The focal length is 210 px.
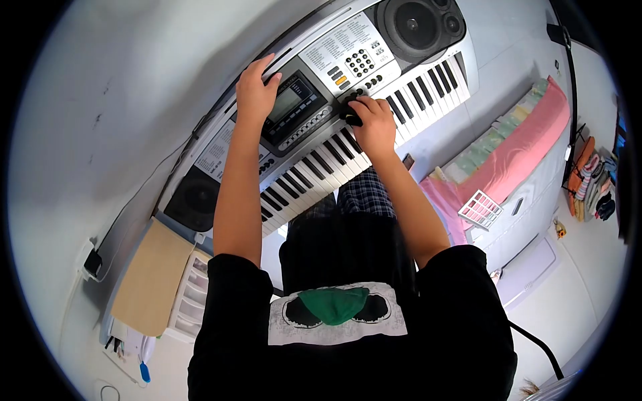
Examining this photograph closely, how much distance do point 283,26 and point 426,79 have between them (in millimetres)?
617

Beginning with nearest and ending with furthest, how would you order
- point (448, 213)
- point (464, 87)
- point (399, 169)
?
point (399, 169) < point (464, 87) < point (448, 213)

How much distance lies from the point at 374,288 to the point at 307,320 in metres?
0.10

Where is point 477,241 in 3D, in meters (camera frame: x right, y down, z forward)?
(1.153, 0.355, 1.148)

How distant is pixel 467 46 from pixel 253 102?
1.661 feet

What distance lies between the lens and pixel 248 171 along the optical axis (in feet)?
0.96

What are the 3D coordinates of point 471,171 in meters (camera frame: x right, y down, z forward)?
(0.954, -0.136, 1.030)

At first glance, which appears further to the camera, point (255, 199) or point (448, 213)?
point (448, 213)

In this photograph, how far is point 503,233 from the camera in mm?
1192

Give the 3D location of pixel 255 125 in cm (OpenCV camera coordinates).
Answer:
(-10.0, -10.5, 29.3)

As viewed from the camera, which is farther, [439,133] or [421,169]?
[421,169]

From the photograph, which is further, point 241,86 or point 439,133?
point 439,133

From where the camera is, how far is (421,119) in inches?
18.00

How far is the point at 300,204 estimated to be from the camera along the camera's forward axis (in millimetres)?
591

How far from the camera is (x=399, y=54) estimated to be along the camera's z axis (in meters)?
0.32

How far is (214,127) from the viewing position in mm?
373

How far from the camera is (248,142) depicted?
28.8cm

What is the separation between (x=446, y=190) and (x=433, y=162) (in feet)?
0.86

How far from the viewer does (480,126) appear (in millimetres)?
1105

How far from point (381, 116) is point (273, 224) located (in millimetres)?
454

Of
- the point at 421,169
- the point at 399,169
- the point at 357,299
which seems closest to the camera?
the point at 357,299

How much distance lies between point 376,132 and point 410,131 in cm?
20.3

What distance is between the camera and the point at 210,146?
39.5 cm
